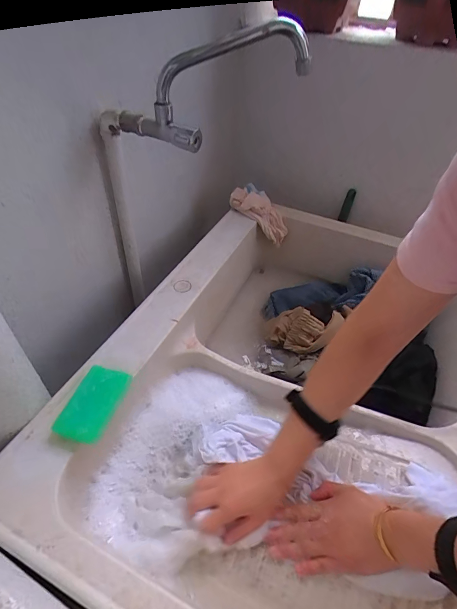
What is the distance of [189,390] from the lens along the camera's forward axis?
0.595 m

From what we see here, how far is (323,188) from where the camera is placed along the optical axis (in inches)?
37.10

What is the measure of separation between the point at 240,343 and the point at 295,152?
1.700 ft

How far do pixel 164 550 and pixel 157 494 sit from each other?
7.8cm

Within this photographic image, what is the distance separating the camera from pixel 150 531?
0.445 meters

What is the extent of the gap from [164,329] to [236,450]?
0.227 m

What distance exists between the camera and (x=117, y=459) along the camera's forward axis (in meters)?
0.507

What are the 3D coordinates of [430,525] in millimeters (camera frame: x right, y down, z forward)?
(230, 252, 381)

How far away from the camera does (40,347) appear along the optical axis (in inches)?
23.23

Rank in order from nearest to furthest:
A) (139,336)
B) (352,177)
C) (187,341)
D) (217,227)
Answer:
(139,336), (187,341), (217,227), (352,177)

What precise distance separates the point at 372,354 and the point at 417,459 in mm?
210

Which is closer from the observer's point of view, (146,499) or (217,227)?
(146,499)

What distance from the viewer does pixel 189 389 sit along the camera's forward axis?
59.6cm

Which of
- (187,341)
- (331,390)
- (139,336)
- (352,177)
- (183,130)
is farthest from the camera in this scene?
(352,177)

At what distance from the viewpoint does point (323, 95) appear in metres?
0.748

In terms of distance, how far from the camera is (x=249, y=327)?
0.861 meters

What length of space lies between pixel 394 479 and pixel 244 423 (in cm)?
22.5

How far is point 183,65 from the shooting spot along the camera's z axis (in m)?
0.420

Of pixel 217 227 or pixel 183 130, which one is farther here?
pixel 217 227

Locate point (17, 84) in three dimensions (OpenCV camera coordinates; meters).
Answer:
(-0.238, -0.248, 0.378)

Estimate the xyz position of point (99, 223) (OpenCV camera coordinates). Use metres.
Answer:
(-0.232, -0.146, 0.603)

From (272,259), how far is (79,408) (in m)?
0.649
